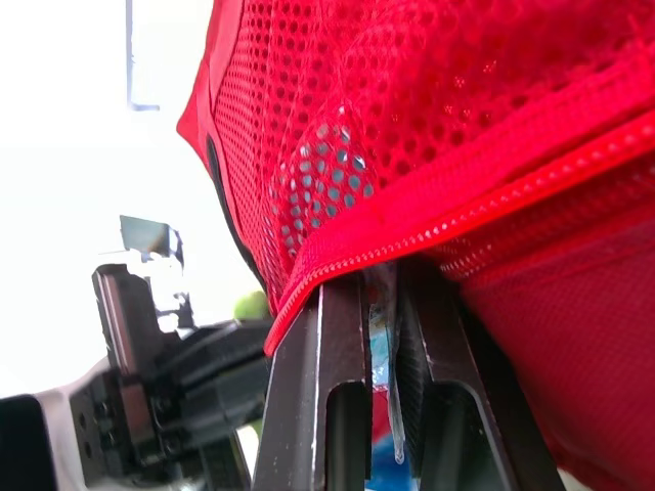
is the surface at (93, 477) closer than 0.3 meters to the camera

yep

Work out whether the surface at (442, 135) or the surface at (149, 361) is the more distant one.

the surface at (149, 361)

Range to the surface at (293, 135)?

0.120 meters

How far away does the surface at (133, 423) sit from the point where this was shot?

0.134 meters

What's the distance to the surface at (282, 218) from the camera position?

0.119 meters

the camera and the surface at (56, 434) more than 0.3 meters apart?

nope

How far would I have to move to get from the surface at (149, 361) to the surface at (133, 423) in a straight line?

0.022 meters

